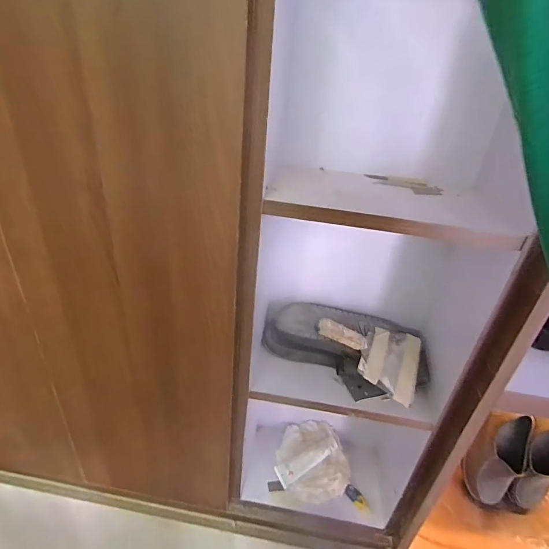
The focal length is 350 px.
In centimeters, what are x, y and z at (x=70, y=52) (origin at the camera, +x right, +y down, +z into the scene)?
(-21.7, -23.7, 37.2)

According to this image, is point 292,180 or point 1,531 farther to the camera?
point 1,531

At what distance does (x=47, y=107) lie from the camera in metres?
0.41

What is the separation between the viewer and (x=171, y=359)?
582mm

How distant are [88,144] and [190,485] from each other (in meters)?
0.73

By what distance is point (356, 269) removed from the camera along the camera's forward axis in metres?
0.69

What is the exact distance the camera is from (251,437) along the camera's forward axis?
3.076 feet

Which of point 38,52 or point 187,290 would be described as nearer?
point 38,52

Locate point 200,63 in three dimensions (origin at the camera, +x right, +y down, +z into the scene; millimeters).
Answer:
(-76, -215, 356)

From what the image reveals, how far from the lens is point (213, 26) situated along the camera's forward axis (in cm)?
33.8

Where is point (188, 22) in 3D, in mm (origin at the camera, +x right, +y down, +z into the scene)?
(-85, -247, 342)

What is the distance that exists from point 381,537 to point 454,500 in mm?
210

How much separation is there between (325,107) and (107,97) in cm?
33.8

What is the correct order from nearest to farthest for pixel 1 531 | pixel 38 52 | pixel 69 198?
1. pixel 38 52
2. pixel 69 198
3. pixel 1 531

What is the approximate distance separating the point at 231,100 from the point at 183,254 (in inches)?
8.07

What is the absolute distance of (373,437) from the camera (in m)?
0.90

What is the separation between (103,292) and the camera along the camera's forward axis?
532mm

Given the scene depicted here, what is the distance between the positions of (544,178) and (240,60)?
0.940 ft

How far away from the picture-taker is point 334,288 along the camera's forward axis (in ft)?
2.39

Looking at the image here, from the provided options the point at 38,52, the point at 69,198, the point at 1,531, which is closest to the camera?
the point at 38,52

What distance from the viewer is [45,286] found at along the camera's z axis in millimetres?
543

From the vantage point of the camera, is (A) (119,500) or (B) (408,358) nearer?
(B) (408,358)

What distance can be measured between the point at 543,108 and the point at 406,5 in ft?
1.30
